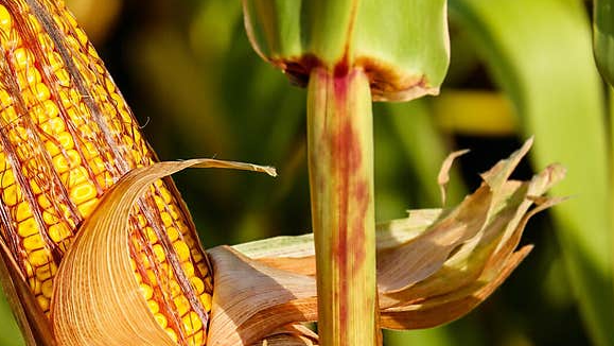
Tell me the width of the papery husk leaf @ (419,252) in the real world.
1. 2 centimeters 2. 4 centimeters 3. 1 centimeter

2.

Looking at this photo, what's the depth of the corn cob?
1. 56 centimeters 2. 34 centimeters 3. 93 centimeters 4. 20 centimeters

1.

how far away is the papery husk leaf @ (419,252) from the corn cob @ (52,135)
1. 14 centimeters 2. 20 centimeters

1.

